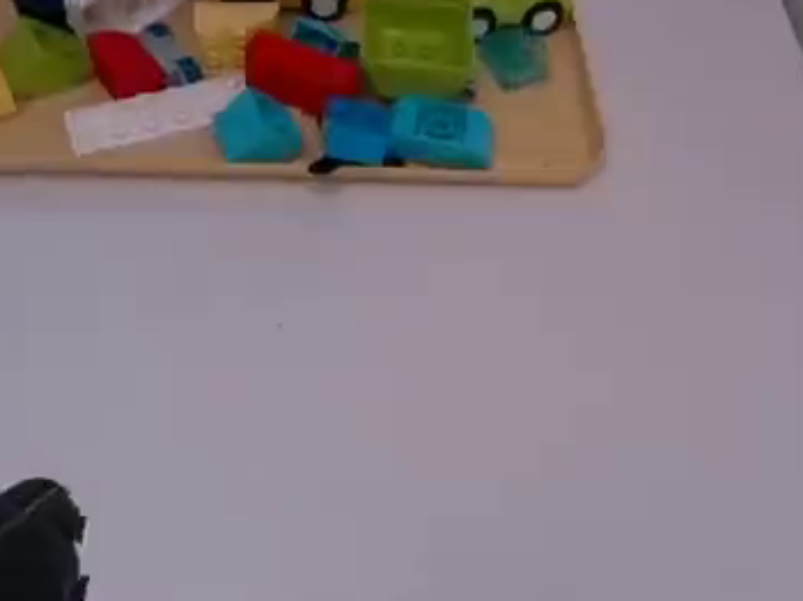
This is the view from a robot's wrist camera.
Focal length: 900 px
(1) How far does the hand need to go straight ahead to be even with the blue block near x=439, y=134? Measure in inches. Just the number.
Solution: 15.7
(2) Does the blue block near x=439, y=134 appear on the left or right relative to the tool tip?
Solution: left
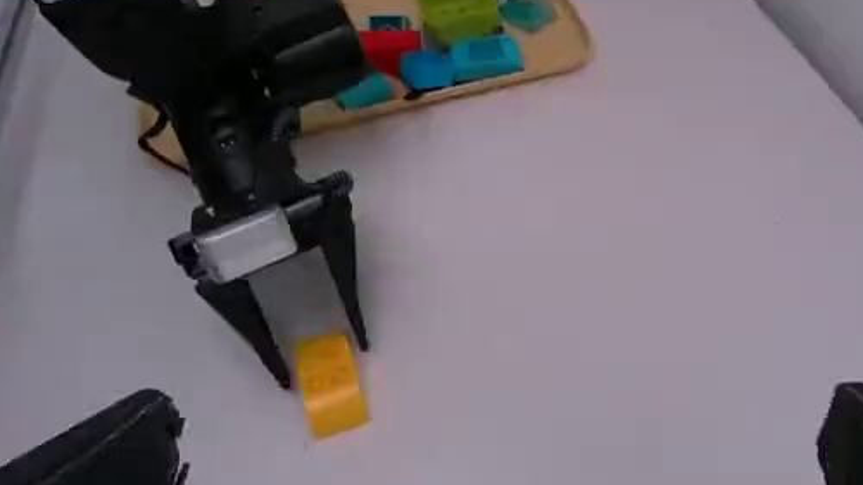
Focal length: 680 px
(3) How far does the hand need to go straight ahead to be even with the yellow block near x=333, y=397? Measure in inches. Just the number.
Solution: 8.4
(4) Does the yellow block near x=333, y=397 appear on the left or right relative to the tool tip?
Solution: left
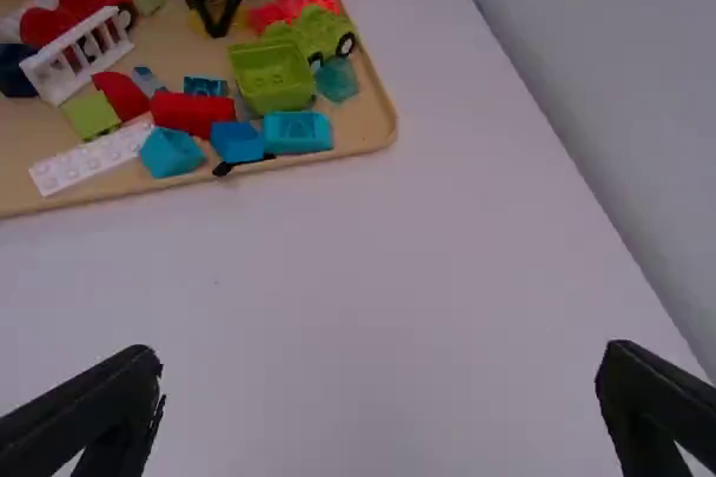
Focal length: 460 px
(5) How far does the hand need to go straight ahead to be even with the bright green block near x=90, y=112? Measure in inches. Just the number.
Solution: 11.5
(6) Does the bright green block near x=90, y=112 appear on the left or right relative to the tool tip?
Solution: left
